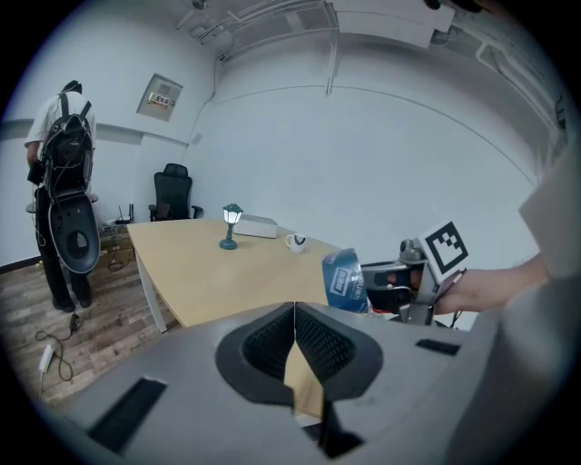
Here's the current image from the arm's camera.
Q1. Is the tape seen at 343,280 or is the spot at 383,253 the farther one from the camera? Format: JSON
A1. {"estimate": "spot at 383,253"}

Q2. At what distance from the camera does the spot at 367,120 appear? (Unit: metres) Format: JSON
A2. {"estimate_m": 0.811}

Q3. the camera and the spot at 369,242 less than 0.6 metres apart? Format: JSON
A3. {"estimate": false}

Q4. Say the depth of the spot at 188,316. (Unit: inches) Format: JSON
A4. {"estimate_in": 8.3}

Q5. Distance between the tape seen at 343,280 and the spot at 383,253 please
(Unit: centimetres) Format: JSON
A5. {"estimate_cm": 98.9}

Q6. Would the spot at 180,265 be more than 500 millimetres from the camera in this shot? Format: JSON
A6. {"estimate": false}

